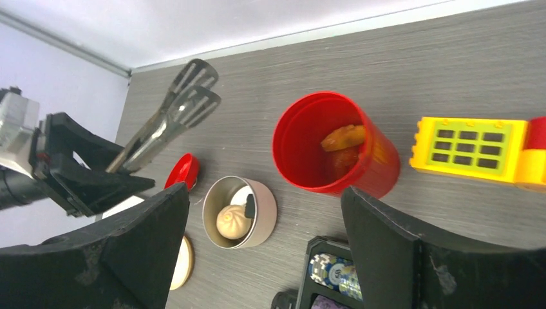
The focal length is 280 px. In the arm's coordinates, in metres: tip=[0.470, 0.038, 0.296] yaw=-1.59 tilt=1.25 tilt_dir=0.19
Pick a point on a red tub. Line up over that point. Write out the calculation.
Red tub: pixel (324, 111)
Spot straight below the gripper: (380, 225)
Error right in the picture ~ -0.024 m
Error up in the picture ~ 0.128 m
Picture right, in the arm's axes = (cos(yaw), sin(yaw)) = (cos(-1.59), sin(-1.59)) = (-0.019, -1.000)
Picture up, in the arm's axes = (-sin(yaw), cos(yaw)) = (1.000, -0.019)
Move = error right * picture right + error up * picture up = -0.024 * (-0.019, -1.000) + 0.128 * (1.000, -0.019) = (0.128, 0.022) m
Goal = tip + move = (0.470, 0.038) + (0.128, 0.022) = (0.598, 0.060) m
Distance to move = sqrt(0.128**2 + 0.022**2) = 0.130 m
Lined up before the move (within 0.02 m)? 0.130 >= 0.02, so no
